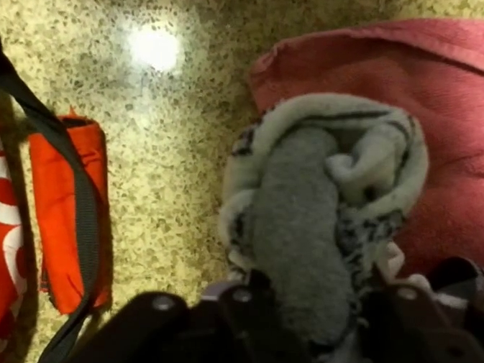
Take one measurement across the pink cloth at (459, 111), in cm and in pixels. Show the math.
Real size ≈ 13.3 cm
Endpoints: (459, 20), (459, 254)
Apparent size = 254 − 20 = 234 px
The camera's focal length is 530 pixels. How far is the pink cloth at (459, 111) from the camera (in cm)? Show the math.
Distance from the camera = focal length × real size ÷ apparent size = 530 × 13.3 ÷ 234 = 30.1 cm
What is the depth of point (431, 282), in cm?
14.0
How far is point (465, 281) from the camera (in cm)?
27.6
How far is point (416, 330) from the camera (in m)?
0.112
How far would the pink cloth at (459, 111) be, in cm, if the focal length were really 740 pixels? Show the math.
Distance from the camera = focal length × real size ÷ apparent size = 740 × 13.3 ÷ 234 = 42.1 cm
